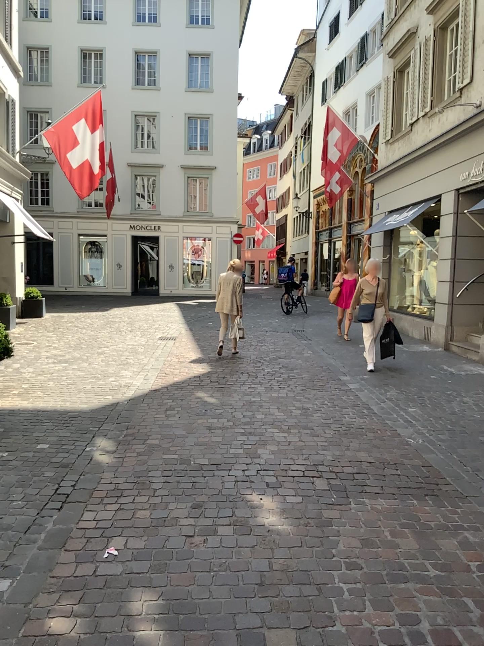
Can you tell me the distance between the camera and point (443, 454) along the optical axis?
4430 mm

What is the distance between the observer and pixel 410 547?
296cm

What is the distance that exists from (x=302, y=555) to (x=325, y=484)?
37.5 inches

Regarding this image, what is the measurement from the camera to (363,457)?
432cm

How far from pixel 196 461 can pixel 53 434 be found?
4.77 feet

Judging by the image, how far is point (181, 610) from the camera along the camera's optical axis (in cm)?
239

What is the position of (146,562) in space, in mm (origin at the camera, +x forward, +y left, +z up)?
(2762, 497, -1240)

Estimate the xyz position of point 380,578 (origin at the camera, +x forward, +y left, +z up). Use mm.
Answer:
(2666, -682, -1272)

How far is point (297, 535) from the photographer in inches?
120

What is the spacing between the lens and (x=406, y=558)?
2855 mm

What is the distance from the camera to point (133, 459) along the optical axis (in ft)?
13.7

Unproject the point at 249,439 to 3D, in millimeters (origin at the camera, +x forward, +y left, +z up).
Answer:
(4656, -57, -1021)

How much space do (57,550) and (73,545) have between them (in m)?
0.08

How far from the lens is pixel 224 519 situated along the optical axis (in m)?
3.21

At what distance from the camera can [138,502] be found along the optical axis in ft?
11.3
